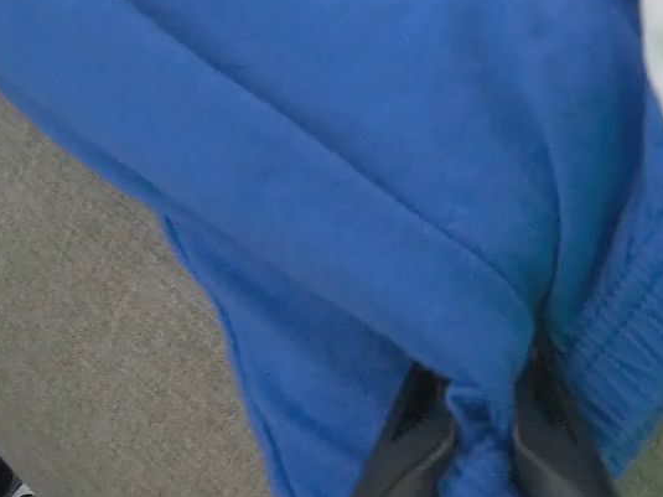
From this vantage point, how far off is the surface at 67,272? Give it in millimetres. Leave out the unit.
172

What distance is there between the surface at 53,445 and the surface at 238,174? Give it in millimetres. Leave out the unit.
95

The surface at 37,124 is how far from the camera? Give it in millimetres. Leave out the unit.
172

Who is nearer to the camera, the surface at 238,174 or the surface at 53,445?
surface at 238,174

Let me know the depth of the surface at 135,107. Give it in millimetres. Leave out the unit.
146

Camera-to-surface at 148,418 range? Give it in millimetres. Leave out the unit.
160

